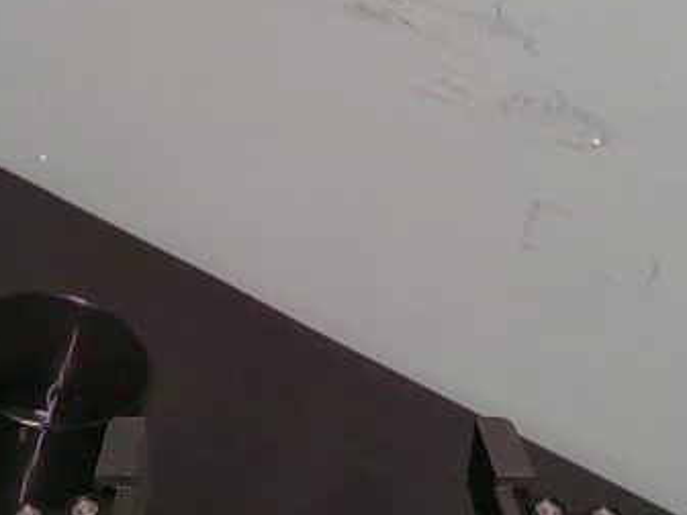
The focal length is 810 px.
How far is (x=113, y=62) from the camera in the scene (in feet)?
1.368

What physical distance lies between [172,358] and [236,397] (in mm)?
35

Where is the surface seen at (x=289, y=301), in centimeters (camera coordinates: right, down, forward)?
(-3.0, 2.4, 44.8)

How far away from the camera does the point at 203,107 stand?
0.415m

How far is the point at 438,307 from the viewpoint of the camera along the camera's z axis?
1.402 feet

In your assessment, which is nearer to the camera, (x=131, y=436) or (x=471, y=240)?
(x=131, y=436)

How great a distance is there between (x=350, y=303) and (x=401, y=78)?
125mm

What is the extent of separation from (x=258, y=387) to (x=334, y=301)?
7.9 cm

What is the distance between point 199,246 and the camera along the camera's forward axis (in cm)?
44.9

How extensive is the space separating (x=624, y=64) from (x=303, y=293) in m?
0.198

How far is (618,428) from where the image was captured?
0.430 meters

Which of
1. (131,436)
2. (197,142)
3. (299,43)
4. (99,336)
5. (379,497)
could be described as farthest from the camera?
(197,142)

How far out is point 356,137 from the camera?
1.320 ft

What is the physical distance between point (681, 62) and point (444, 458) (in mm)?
209

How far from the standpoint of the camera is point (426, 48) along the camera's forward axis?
0.377 m

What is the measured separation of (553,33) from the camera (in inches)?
14.28

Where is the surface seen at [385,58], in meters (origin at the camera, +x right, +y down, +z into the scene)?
(0.020, -0.096, 0.384)

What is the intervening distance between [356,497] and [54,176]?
0.821 ft

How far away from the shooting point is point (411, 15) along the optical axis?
37.3 centimetres

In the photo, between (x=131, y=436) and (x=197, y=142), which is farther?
(x=197, y=142)

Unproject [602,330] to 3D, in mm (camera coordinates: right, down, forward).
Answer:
(127, 35, 412)

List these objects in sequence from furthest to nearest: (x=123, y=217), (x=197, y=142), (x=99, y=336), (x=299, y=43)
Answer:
(x=123, y=217) → (x=197, y=142) → (x=299, y=43) → (x=99, y=336)

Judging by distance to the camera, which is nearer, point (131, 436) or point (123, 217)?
point (131, 436)
